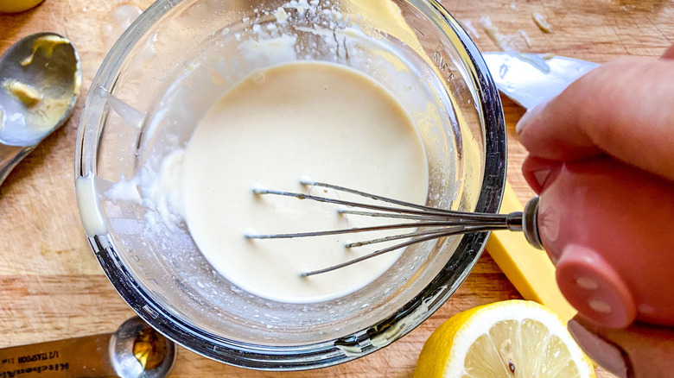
Query: Does the gap between the lens and the creamy white dressing exceed 60 cm?
Result: no
Query: Let me know the depth of the whisk. [cm] Answer in a sentence.
Result: Its depth is about 20.9 cm.
Query: how far away is the spot at [463, 11] from the camera in this shot
[cm] Tell me briefly.
Result: About 26.0 cm.
Query: Is the spot at [393, 53] at less than 50 cm from the camera?
Result: yes
Query: Distance of the creamy white dressing seen at [286, 154] relative to the whisk seen at [416, 214]? [cm] Tell me briefly.
Result: Best guess: 6.3 cm.
